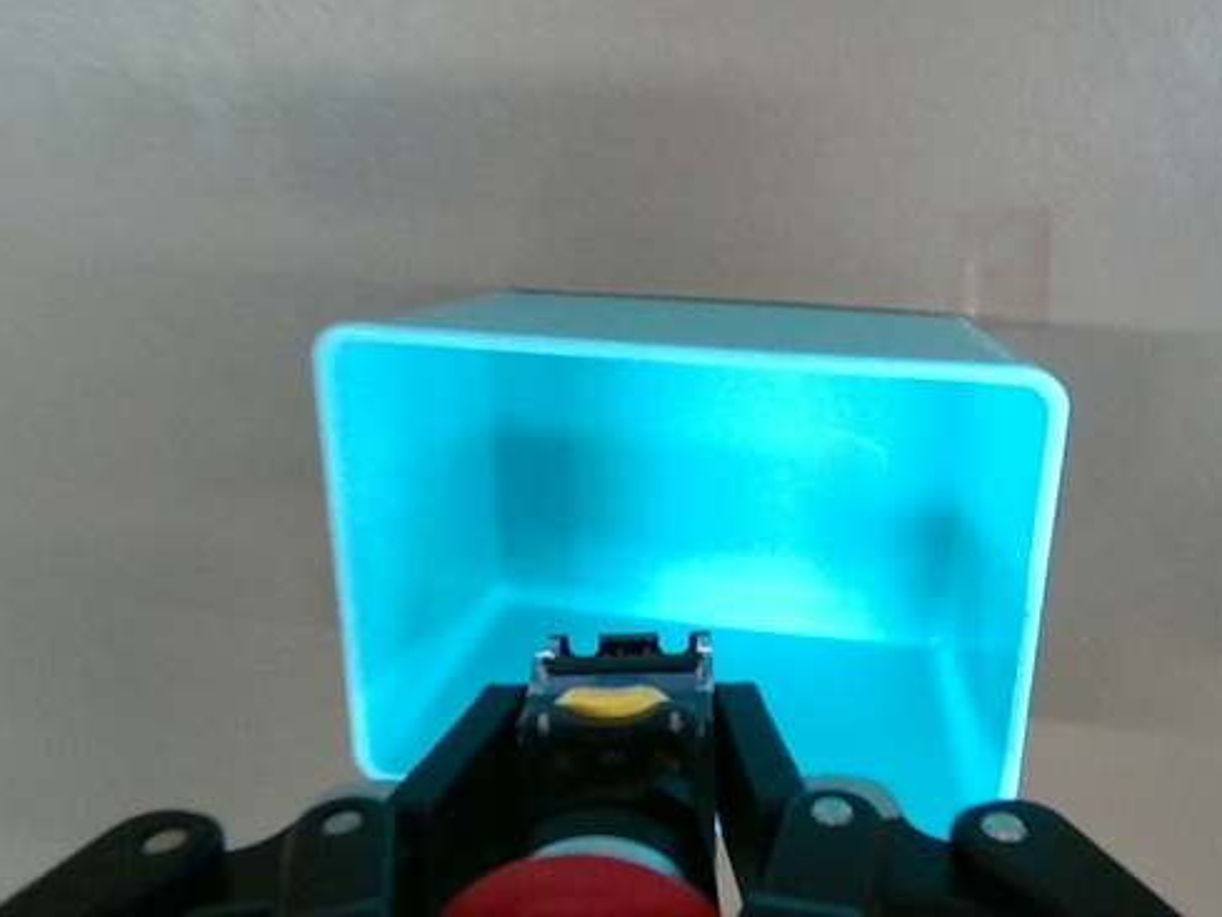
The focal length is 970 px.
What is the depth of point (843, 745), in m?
0.230
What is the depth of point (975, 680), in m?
0.224
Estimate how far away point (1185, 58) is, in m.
0.213
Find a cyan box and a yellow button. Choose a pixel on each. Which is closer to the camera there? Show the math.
Cyan box: pixel (810, 483), depth ≈ 25.6 cm
Yellow button: pixel (588, 700), depth ≈ 14.1 cm
Comparison: 14.1 < 25.6
Closer: yellow button
